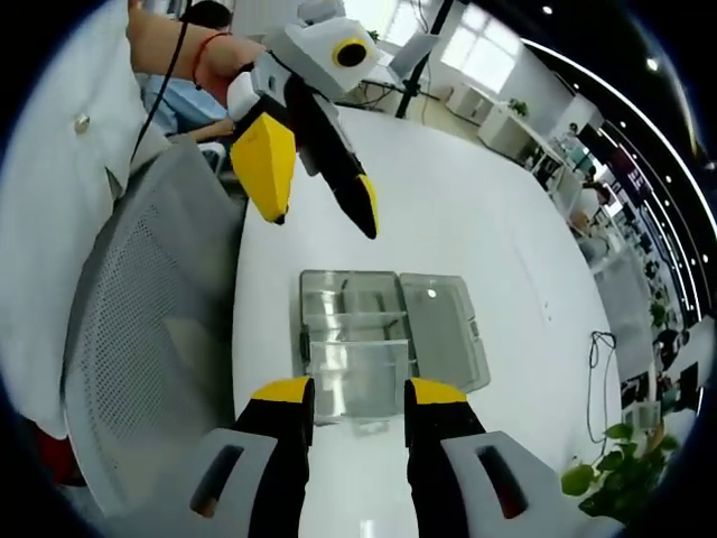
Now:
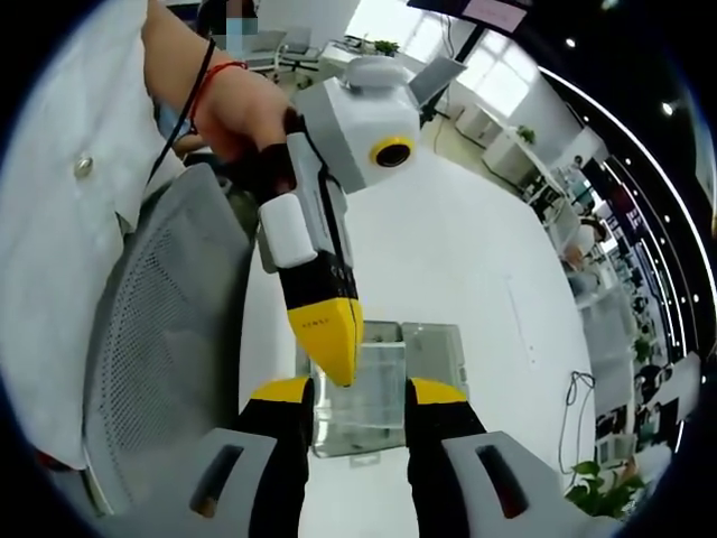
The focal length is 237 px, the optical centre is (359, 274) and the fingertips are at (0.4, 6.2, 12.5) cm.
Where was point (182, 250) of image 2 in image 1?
[171, 220]
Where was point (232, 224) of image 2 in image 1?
[221, 196]
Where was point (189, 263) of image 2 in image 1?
[179, 235]
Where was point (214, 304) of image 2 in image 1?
[207, 277]
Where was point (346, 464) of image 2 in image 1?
[350, 433]
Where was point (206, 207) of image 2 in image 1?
[193, 179]
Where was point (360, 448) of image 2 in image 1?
[364, 416]
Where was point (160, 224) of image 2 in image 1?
[149, 192]
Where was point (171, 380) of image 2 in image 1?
[161, 353]
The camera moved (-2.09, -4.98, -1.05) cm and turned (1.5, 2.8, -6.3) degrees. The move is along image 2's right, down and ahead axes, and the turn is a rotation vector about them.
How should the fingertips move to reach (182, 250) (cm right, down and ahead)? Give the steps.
Match in image 1: (171, 220)
Lens distortion: too large to triangulate
Estimated depth ≈ 19.0 cm
Right of the camera ≈ -17.9 cm
Down from the camera ≈ -2.4 cm
Offset = (right, down, depth) - fingertips = (-17.9, -2.4, 19.0) - (0.4, 6.2, 12.5) = (-18.3, -8.6, 6.5) cm
Would closing now pinch that exact spot? no
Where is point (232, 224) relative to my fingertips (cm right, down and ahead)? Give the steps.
Match in image 1: (221, 196)
Lens distortion: too large to triangulate
Estimated depth ≈ 27.8 cm
Right of the camera ≈ -16.8 cm
Down from the camera ≈ -6.6 cm
Offset = (right, down, depth) - fingertips = (-16.8, -6.6, 27.8) - (0.4, 6.2, 12.5) = (-17.2, -12.8, 15.3) cm
Would closing now pinch that exact spot? no
